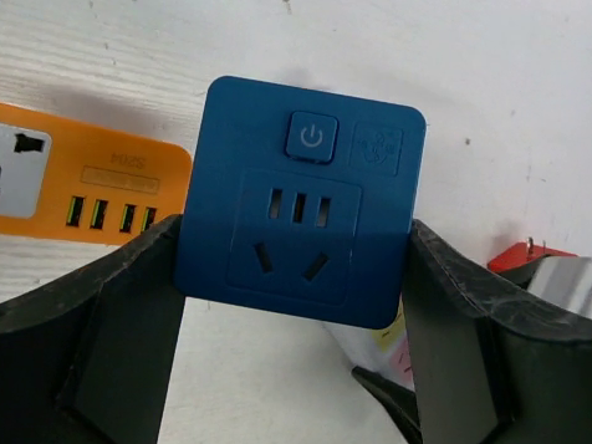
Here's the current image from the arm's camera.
1. What's the actual width across the blue square adapter plug at (299, 213)? Roughly is fine.
about 6 cm
2. Depth reading at the blue square adapter plug at (299, 213)? Roughly is fine.
about 13 cm
